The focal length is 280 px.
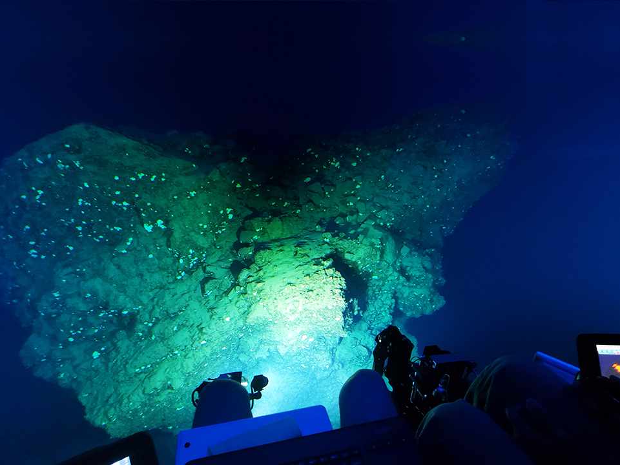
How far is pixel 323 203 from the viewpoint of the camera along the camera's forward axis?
1.92 m

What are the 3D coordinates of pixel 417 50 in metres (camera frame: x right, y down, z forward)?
(0.60, -1.02, 1.57)

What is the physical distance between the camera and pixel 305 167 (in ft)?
5.84

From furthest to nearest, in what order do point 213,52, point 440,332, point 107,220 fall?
point 440,332, point 107,220, point 213,52

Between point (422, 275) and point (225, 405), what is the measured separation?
69.9 inches

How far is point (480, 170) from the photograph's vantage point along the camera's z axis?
1.98 m

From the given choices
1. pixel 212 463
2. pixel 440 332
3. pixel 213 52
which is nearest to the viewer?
pixel 212 463

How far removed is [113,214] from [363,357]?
6.64 ft

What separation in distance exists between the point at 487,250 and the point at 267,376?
1.81 meters

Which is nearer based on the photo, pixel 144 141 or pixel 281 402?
pixel 144 141

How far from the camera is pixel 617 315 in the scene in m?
1.68

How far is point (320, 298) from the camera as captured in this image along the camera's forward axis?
2101mm

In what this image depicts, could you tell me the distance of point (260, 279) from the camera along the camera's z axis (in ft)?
6.45

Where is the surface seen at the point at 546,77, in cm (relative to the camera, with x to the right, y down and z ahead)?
(136, -89, 163)

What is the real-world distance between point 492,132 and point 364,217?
992 mm

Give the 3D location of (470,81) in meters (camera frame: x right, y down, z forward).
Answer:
(0.94, -0.89, 1.66)

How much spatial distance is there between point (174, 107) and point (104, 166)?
60 centimetres

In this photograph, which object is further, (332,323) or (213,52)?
(332,323)

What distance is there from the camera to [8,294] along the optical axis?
155 cm

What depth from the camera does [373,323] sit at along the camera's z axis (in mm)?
2188

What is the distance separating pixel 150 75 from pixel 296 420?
1697mm

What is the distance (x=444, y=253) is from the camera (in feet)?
6.73

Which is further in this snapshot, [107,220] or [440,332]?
[440,332]
